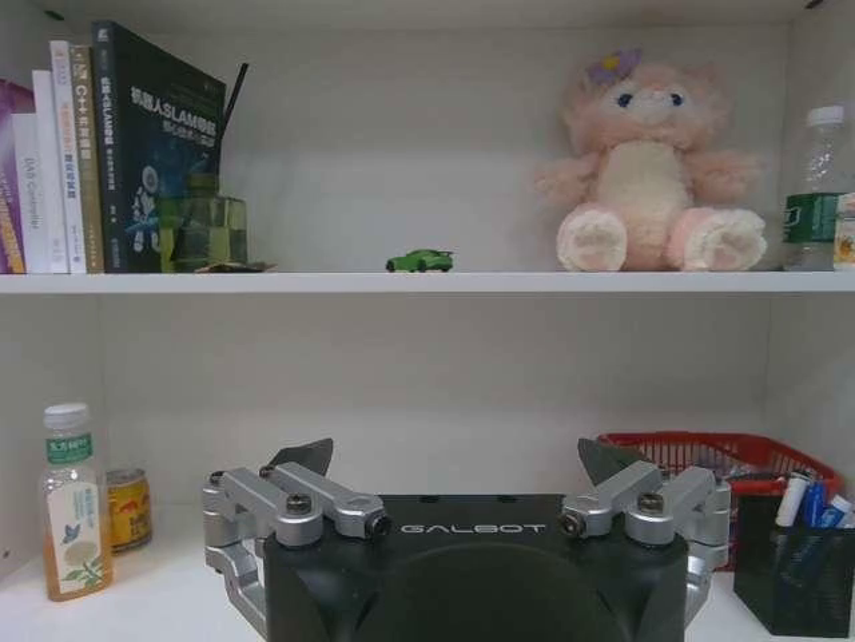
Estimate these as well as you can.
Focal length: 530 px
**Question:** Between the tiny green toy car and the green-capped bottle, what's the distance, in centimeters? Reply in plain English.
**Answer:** My estimate is 44.5 cm.

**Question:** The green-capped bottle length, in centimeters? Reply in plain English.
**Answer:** It comes to about 20.8 cm.

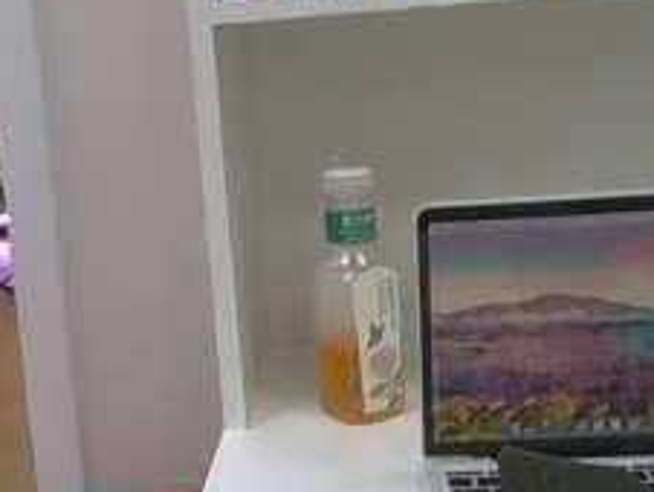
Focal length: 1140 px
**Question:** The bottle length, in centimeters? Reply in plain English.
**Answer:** It comes to about 20.6 cm.

